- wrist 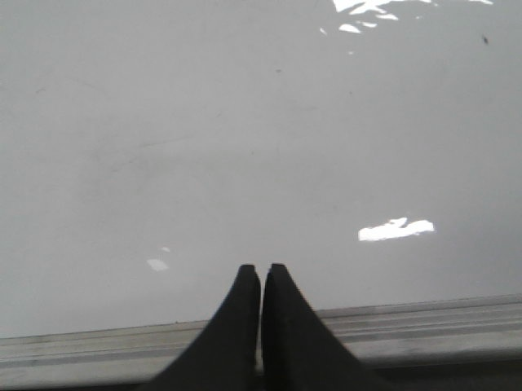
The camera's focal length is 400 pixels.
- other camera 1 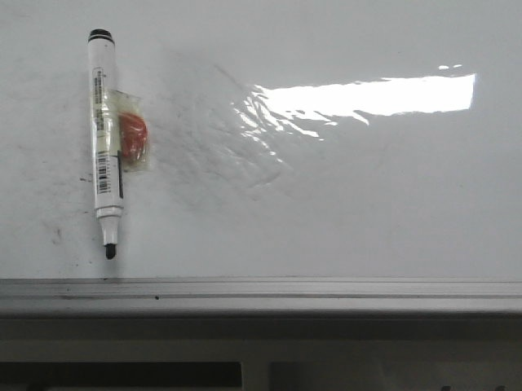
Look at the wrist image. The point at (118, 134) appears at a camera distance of 0.177 m.
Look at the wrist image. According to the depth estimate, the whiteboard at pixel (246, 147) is 0.168 m from the camera.
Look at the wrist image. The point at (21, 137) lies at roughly 0.184 m from the camera.
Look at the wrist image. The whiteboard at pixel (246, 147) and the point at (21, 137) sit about 0.104 m from each other.
